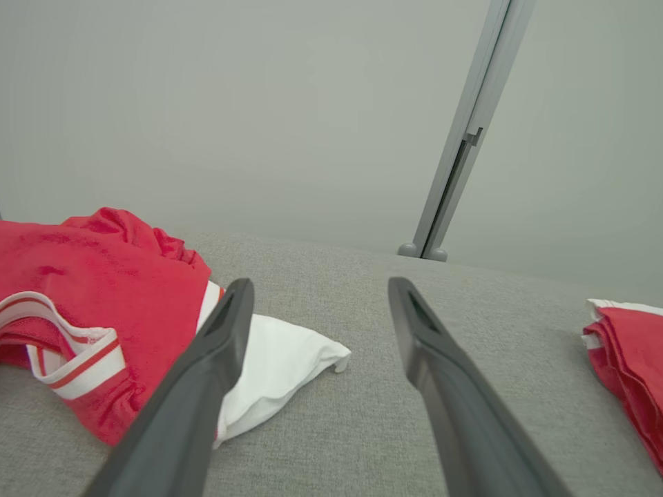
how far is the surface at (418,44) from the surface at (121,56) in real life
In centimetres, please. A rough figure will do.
52 centimetres

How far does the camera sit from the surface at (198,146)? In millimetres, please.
672 millimetres

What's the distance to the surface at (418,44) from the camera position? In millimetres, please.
586 millimetres

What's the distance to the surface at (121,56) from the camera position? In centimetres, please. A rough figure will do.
60 centimetres

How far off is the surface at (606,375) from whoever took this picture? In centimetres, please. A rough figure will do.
26 centimetres

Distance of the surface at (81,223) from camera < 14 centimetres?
nope

